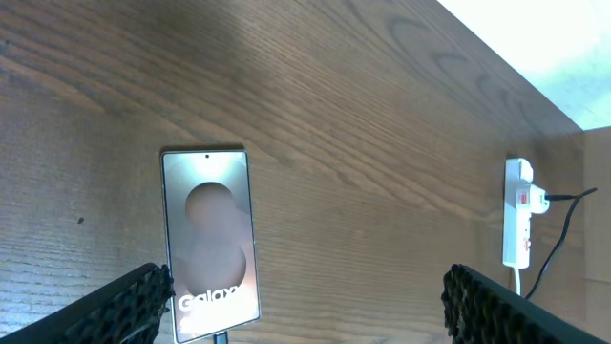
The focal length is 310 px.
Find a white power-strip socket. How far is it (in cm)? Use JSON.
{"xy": [527, 202], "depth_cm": 54.7}
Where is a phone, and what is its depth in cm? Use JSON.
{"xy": [206, 184], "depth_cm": 28.0}
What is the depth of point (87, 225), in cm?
23.6
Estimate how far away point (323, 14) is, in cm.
38.1
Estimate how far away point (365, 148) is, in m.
0.403
